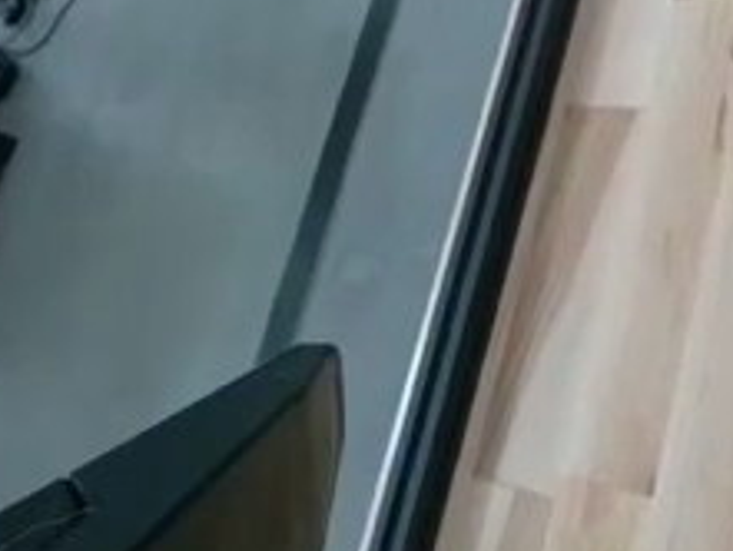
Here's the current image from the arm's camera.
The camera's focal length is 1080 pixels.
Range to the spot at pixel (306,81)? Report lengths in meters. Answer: 2.122 meters.
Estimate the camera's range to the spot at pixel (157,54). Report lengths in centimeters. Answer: 250.8 centimeters.
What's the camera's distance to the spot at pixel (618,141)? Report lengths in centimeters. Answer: 46.5 centimeters.
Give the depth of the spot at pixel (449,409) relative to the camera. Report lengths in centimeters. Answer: 47.2 centimeters.
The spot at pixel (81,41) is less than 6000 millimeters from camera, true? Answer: Yes.
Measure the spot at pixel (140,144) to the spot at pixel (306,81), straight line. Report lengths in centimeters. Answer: 49.0 centimeters.
